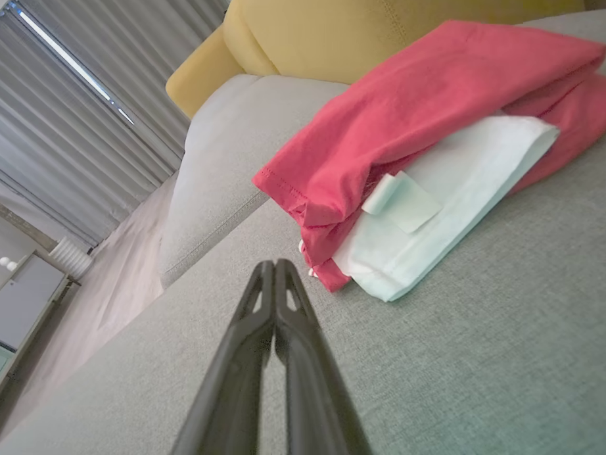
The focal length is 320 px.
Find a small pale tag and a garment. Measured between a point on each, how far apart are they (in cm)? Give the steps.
Small pale tag: pixel (403, 202), depth ≈ 19.1 cm
Garment: pixel (428, 106), depth ≈ 19.9 cm
Offset in the image plane ≈ 6.4 cm
Depth offset = 19.9 - 19.1 = 0.8 cm
Distance = sqrt(offset in the image plane^2 + depth offset^2) = sqrt(6.4^2 + 0.8^2) = 6.4 cm
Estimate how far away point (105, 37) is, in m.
2.98
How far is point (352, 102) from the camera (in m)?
0.23
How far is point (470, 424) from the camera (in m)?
0.13
